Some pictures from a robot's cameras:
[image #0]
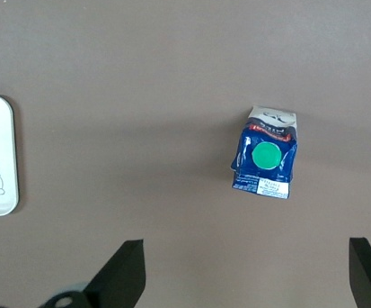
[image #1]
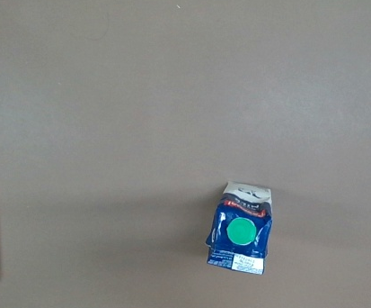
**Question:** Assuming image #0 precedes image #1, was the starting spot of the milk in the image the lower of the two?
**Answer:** no

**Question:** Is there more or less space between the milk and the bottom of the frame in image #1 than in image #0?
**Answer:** less

